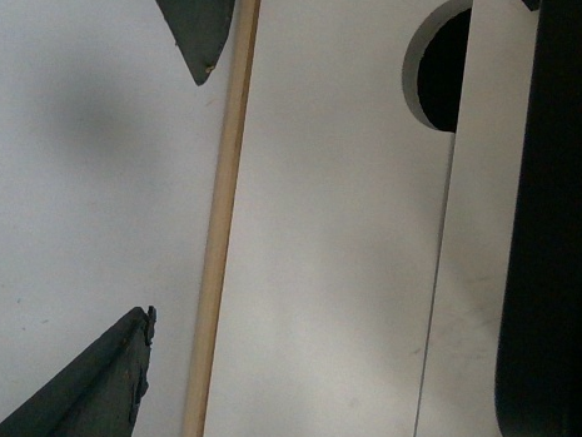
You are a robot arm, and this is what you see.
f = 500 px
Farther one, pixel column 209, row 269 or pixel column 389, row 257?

pixel column 209, row 269

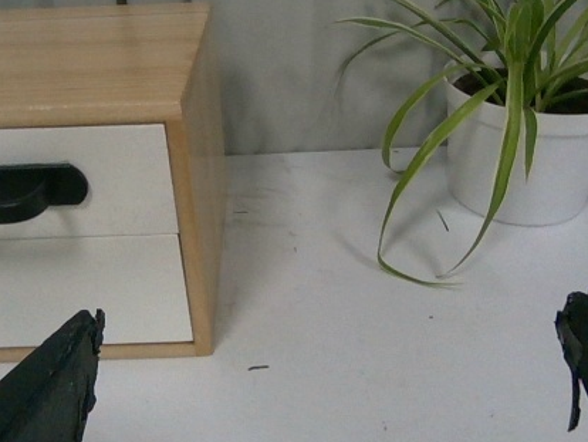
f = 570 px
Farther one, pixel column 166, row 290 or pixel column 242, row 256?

pixel column 242, row 256

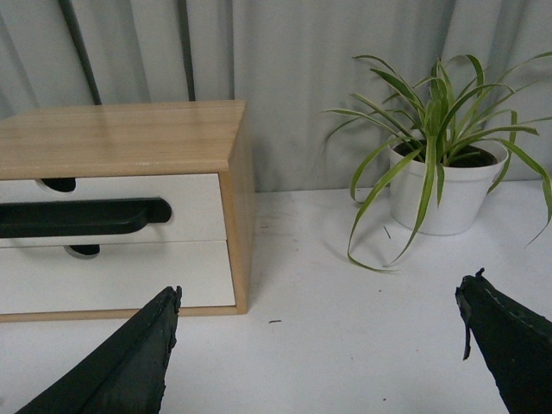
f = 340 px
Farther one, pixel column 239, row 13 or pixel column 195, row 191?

pixel column 239, row 13

